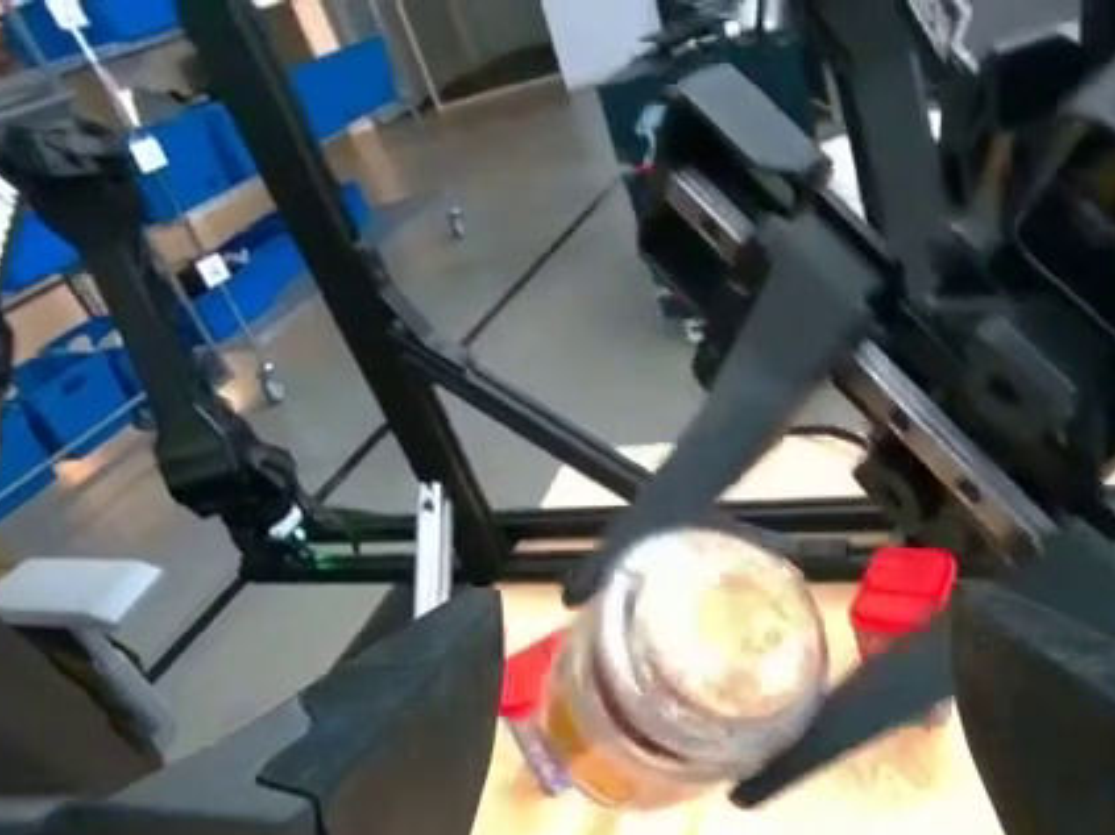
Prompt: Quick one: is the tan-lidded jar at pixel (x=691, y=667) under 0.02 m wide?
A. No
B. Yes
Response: A

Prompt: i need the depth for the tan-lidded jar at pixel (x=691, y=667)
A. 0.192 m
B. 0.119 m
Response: B

